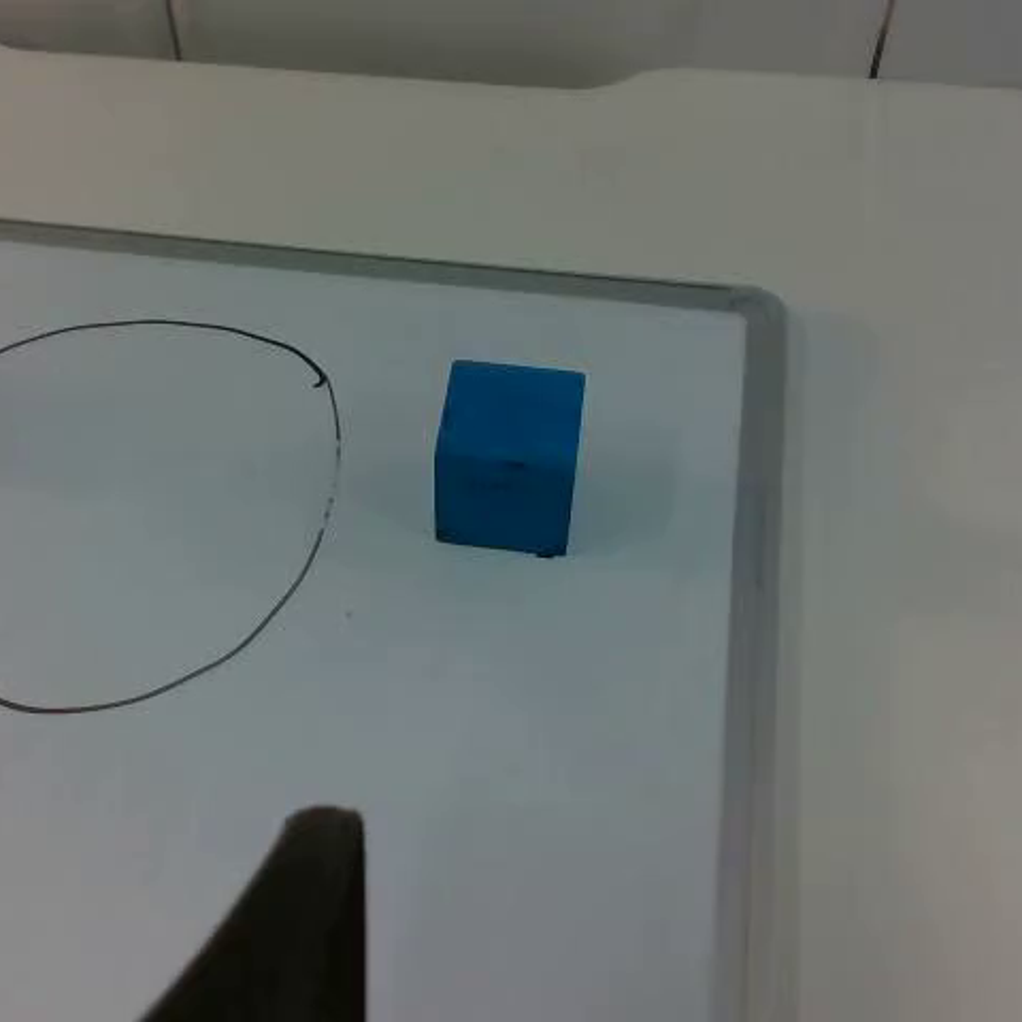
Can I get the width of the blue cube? 4.9 cm
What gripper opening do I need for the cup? can't see any cup
